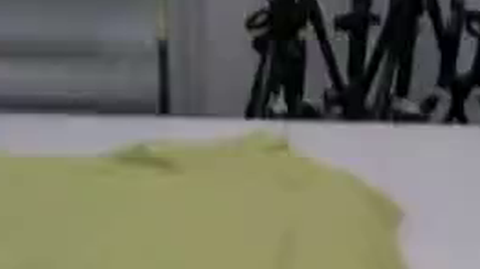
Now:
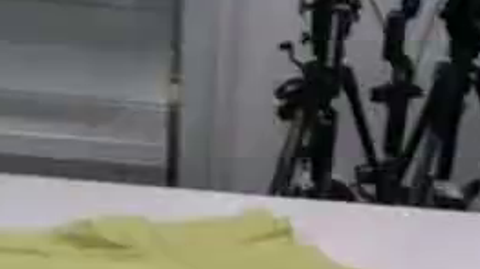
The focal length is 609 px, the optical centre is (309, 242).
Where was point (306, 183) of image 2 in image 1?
[280, 107]
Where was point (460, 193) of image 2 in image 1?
[418, 108]
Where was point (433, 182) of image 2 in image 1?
[393, 99]
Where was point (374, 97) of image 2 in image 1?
[337, 26]
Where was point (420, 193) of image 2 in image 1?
[382, 110]
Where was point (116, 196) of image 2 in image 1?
[143, 127]
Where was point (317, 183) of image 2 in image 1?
[290, 107]
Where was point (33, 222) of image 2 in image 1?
[89, 150]
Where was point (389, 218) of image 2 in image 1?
[361, 132]
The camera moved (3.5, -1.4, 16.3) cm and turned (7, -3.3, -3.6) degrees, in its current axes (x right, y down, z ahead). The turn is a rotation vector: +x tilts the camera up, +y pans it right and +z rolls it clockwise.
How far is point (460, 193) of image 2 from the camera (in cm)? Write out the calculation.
Match in image 1: (418, 108)
Lens distortion: small
Without the rotation = (418, 108) rotated by (-7, 3.3, 3.6) degrees = (458, 191)
Parallax in x = 458 - 460 = -2 px, too small to triangulate
Depth by eye ≈ 132.5 cm
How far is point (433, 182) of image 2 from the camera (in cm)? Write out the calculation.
Match in image 1: (393, 99)
Lens distortion: small
Without the rotation = (393, 99) rotated by (-7, 3.3, 3.6) degrees = (433, 181)
Parallax in y = 181 - 182 = -1 px, too small to triangulate
Depth by eye ≈ 125.2 cm
